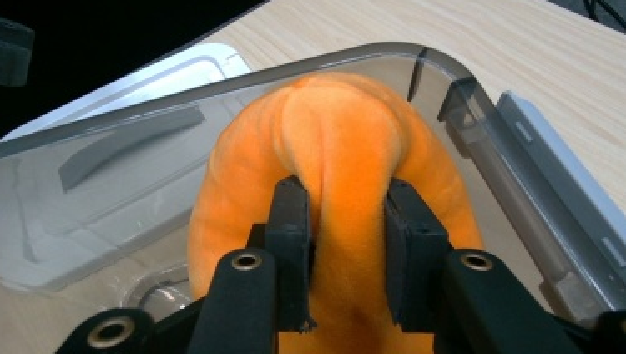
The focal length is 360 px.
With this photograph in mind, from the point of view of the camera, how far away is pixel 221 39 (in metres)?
0.375

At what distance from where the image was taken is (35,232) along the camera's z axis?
19.2cm

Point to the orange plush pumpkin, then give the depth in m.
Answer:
(341, 147), 0.093 m

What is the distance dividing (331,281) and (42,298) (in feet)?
0.838

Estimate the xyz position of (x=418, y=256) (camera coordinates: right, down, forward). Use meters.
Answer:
(0.022, 0.016, 0.075)

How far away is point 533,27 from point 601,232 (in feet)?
0.958

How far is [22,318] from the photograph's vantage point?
241 mm

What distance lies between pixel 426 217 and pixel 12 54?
0.248 m

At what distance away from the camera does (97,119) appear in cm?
15.3

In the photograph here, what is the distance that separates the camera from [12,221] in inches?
6.82

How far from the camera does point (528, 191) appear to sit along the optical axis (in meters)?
0.119

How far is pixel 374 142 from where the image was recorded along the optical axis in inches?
3.69

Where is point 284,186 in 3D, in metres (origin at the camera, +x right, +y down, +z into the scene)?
(-0.008, 0.002, 0.097)

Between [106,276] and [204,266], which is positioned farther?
[106,276]

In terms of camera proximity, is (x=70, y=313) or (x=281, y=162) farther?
(x=70, y=313)

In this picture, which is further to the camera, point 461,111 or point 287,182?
point 461,111

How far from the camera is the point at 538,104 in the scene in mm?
293

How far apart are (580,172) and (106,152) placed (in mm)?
193
